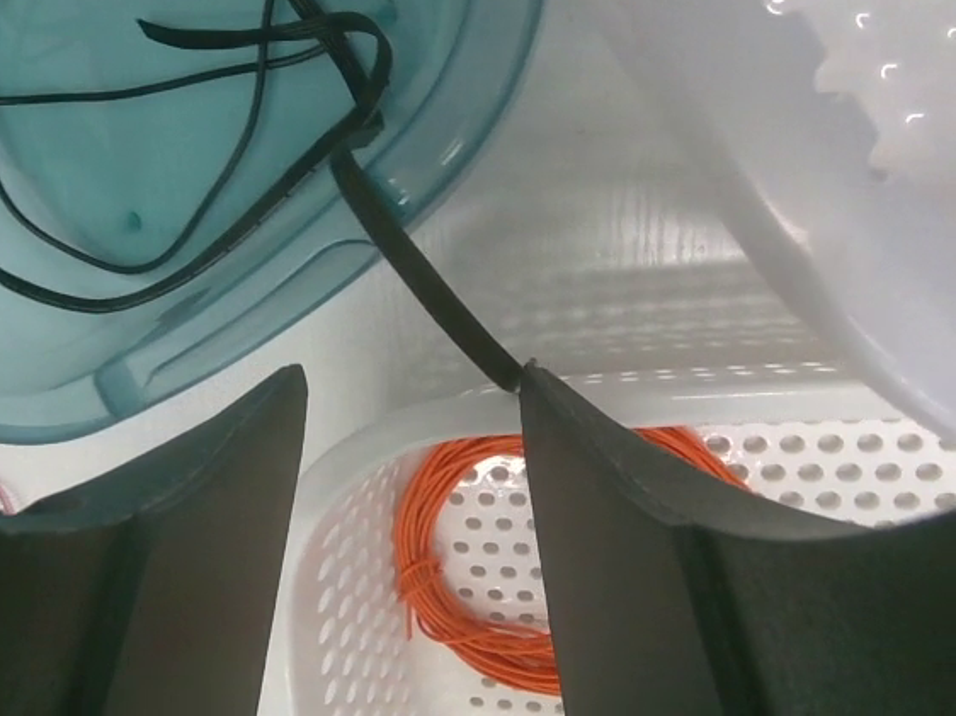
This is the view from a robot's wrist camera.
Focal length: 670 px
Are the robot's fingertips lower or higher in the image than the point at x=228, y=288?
Lower.
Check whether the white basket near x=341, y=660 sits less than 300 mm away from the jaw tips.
Yes.
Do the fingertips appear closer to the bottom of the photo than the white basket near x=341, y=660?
No.
